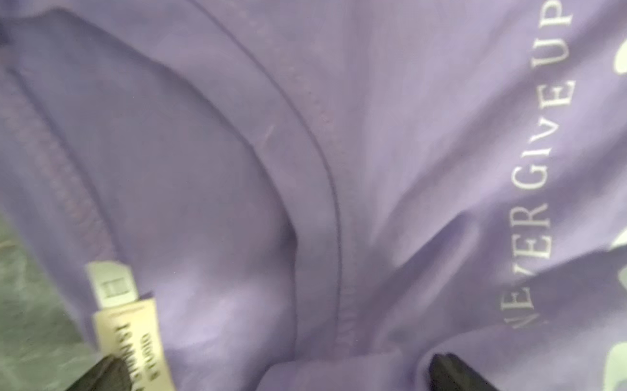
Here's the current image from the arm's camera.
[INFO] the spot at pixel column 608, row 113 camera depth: 11.4 cm
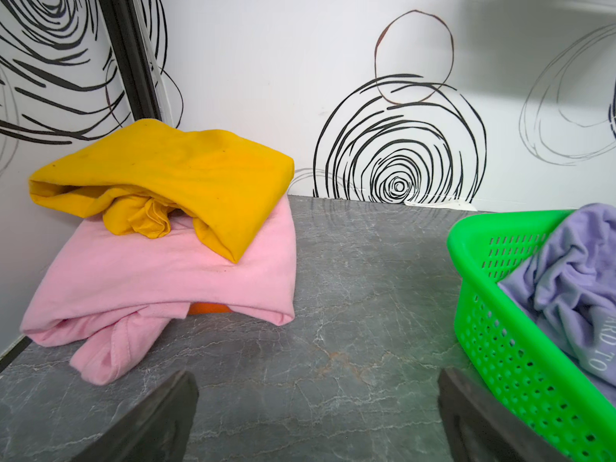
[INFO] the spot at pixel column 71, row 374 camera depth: 20.6 cm
